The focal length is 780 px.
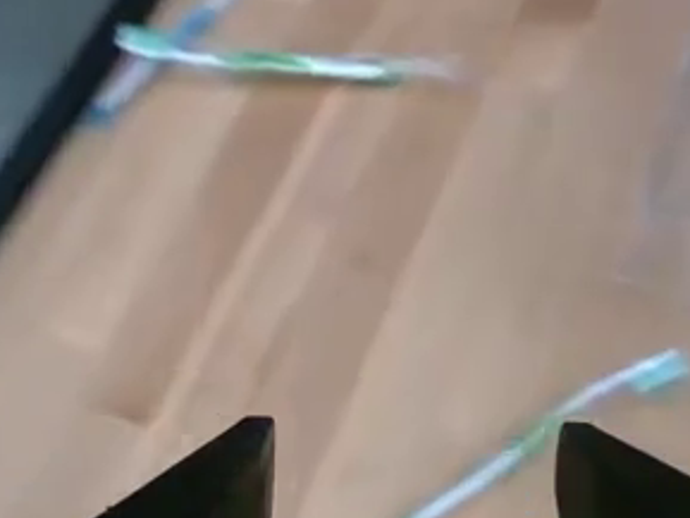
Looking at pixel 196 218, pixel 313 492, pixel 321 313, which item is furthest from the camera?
pixel 196 218

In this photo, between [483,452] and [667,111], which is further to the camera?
[667,111]

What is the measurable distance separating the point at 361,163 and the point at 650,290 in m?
0.185

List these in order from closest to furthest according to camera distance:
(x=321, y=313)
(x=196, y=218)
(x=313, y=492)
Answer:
(x=313, y=492) → (x=321, y=313) → (x=196, y=218)

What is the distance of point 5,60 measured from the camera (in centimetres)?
174.3

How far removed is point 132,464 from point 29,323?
109 millimetres

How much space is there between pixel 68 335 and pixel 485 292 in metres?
0.239

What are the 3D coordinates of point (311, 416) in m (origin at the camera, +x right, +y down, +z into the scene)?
(-0.018, 0.084, 0.407)

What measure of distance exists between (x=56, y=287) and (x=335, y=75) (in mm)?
222

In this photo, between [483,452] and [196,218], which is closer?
[483,452]

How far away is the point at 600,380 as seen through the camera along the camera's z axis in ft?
1.331

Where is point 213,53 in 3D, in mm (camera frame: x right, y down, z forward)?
(-88, -137, 528)

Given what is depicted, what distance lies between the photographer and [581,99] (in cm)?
49.8

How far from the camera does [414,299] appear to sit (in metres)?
0.437

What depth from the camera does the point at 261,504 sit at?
9.3 centimetres

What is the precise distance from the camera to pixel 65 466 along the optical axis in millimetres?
402

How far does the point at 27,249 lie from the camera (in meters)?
0.470

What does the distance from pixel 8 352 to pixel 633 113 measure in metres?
0.403

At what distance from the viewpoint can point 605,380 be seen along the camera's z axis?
1.325 feet

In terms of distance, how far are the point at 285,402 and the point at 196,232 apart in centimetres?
12.2

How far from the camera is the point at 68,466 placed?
402mm

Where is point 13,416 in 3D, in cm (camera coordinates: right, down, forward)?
(-18.3, 8.7, 41.8)

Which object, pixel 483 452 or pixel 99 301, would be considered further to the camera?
pixel 99 301
